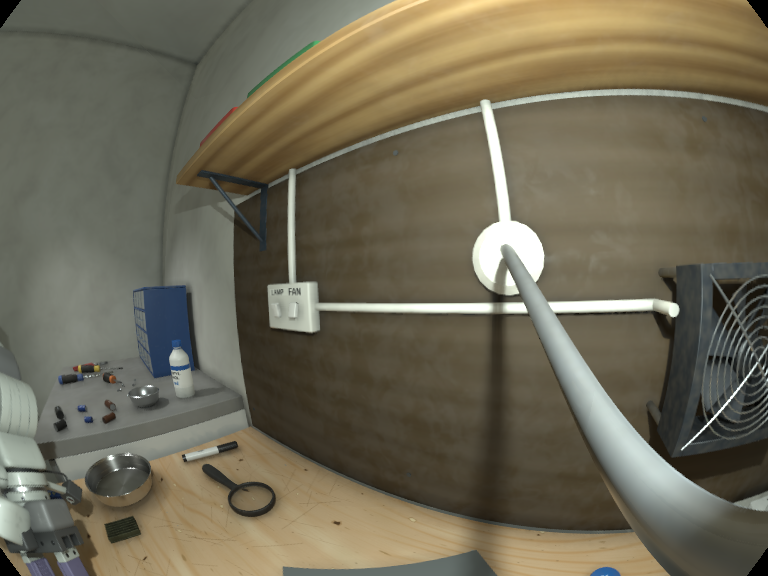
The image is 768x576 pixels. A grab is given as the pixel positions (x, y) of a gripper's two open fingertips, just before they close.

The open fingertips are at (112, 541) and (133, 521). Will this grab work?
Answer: No

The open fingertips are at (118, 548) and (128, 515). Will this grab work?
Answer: Yes

